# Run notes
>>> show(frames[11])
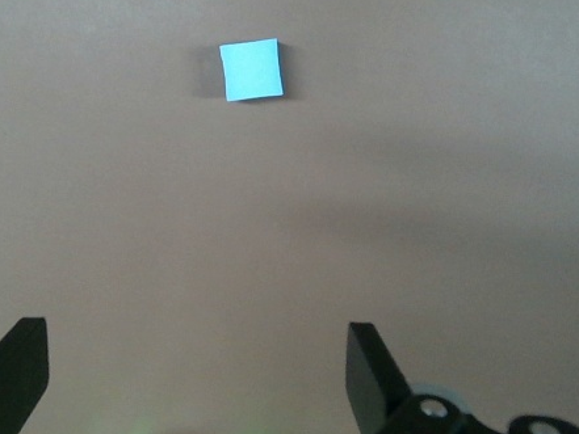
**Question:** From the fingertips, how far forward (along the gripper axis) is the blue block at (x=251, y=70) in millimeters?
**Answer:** Still 395 mm.

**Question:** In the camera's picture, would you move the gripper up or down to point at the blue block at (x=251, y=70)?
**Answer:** Camera frame says up.

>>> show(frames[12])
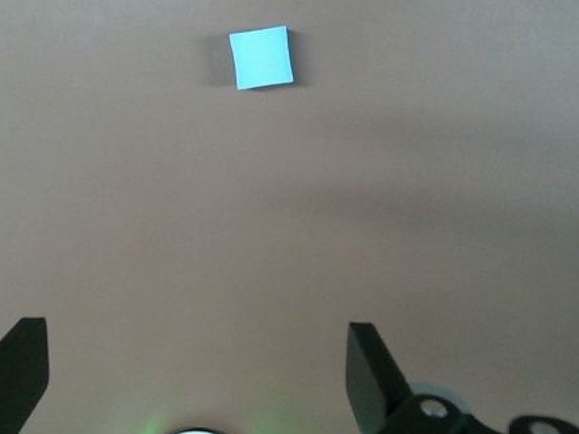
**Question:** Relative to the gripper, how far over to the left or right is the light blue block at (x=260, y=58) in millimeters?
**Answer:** 43 mm right.

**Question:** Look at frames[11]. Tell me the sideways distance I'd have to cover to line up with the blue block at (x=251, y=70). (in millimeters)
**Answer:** Estimate: 33 mm right.

